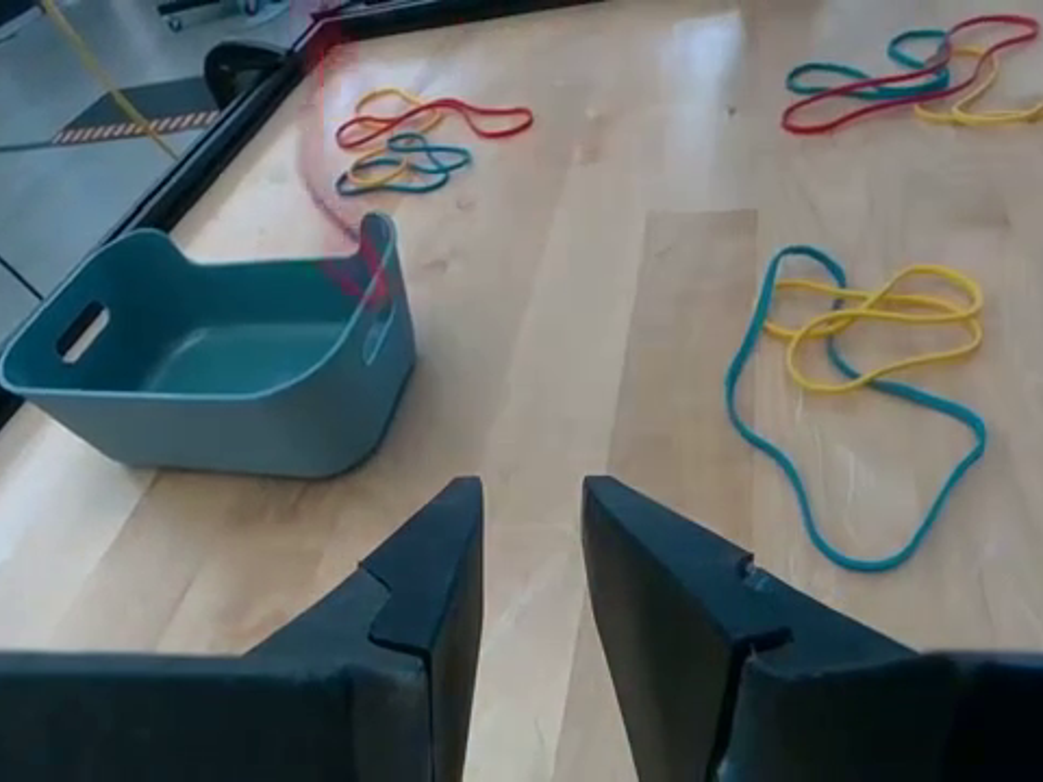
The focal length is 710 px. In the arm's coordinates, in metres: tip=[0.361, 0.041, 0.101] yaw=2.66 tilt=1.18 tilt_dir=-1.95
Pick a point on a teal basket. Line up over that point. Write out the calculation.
Teal basket: pixel (237, 376)
Spot straight below the gripper: (603, 767)
Offset right in the picture ~ -0.144 m
Offset up in the picture ~ 0.178 m
Picture right, in the arm's axes = (cos(yaw), sin(yaw)) = (cos(2.66), sin(2.66)) = (-0.886, 0.463)
Picture up, in the arm's axes = (-sin(yaw), cos(yaw)) = (-0.463, -0.886)
Move = offset right * picture right + offset up * picture up = -0.144 * (-0.886, 0.463) + 0.178 * (-0.463, -0.886) = (0.045, -0.224) m
Goal = tip + move = (0.361, 0.041) + (0.045, -0.224) = (0.406, -0.183) m
Length of the move = sqrt(0.045**2 + (-0.224)**2) = 0.228 m
Lined up before moving (within 0.02 m)? 0.228 >= 0.02, so no
